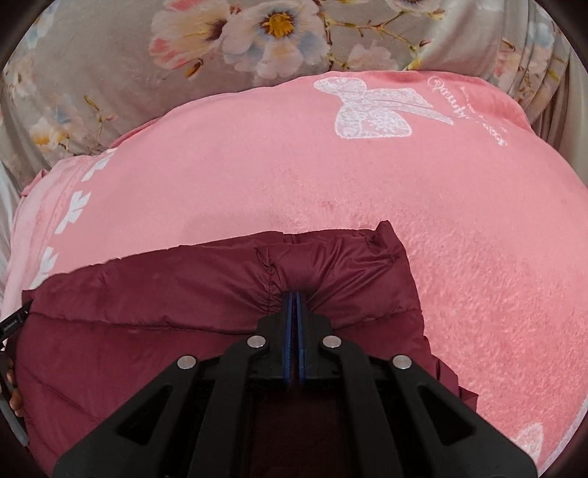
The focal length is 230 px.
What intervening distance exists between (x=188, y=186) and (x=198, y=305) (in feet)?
0.548

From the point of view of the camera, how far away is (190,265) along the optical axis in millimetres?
139

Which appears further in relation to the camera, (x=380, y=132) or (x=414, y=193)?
(x=380, y=132)

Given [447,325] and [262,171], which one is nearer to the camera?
[447,325]

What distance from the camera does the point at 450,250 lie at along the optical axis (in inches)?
5.45

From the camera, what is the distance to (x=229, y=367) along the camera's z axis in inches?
2.47

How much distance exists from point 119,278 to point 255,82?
469 mm

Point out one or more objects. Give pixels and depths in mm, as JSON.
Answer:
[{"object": "pink blanket", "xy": [330, 191], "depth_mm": 195}]

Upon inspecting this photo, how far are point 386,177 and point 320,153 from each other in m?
0.077

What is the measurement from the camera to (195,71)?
34.4 centimetres

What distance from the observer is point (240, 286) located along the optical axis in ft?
0.424

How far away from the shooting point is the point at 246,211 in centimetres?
19.8

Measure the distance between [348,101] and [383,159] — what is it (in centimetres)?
17.7

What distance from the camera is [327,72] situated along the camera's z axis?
0.395 m

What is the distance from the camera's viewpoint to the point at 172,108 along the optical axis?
413 mm

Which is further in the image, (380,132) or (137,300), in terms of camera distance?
(380,132)

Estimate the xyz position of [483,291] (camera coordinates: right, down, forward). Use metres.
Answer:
(0.132, 0.037, 0.113)

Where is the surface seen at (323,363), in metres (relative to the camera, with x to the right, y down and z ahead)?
(0.010, 0.043, 0.070)
